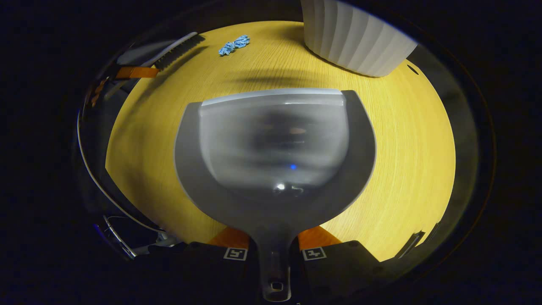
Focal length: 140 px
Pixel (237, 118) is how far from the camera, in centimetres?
around 15.2 cm

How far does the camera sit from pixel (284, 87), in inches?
around 6.1 in

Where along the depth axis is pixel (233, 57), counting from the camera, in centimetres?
around 18.0 cm

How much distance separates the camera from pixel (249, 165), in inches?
around 5.7 in

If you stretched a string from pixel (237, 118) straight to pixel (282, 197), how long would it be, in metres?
around 0.113 m

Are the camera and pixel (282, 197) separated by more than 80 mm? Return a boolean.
true

